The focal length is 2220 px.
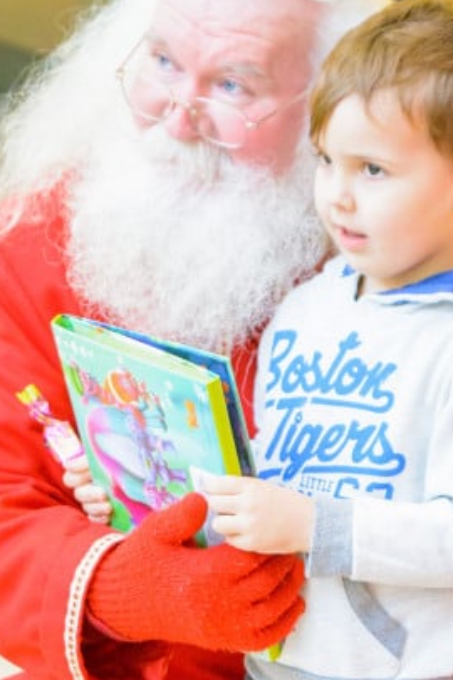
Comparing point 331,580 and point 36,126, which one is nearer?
point 331,580

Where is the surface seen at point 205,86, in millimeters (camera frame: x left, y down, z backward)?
(21, -258, -2285)

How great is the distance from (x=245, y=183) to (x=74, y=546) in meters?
0.44

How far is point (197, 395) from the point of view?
192 centimetres

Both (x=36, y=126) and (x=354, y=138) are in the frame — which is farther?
(x=36, y=126)

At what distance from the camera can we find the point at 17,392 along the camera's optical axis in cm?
231

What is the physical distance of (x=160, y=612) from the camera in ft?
6.53

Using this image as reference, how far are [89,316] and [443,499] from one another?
1.93 feet

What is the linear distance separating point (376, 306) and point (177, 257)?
331mm

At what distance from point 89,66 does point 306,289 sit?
482 millimetres

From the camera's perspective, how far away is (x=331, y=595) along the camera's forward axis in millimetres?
1968

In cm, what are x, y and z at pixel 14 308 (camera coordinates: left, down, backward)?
(22, -3, -236)

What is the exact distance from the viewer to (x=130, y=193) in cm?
233

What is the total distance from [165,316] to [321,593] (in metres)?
0.46

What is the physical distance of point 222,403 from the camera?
1913mm

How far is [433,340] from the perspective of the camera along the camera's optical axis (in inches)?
77.6

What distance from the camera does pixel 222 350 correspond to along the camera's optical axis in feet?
7.72

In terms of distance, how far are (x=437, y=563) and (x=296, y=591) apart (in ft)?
0.46

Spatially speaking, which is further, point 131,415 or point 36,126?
point 36,126

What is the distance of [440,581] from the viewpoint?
1.90m

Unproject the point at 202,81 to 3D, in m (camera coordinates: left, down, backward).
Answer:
(0.02, -0.26, -2.28)
